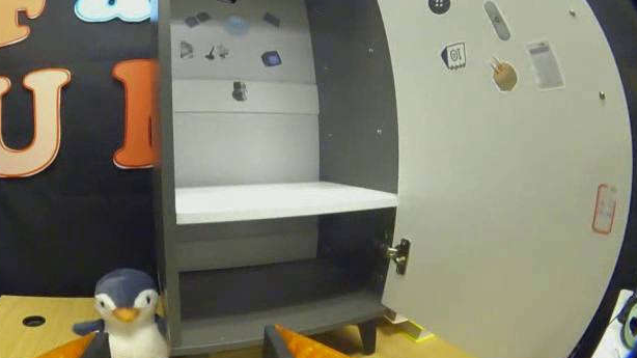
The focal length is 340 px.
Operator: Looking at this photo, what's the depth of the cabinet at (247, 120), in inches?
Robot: It's about 26.8 in away.
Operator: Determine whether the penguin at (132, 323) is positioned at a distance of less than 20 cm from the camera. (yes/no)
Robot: No
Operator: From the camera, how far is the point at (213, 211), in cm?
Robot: Approximately 36.5 cm.
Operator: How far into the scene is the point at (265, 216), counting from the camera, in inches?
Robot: Maybe 15.6 in.
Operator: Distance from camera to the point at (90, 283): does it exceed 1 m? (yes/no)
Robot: No
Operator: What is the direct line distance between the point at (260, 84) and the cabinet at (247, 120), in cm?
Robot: Around 9.9 cm, point to point.
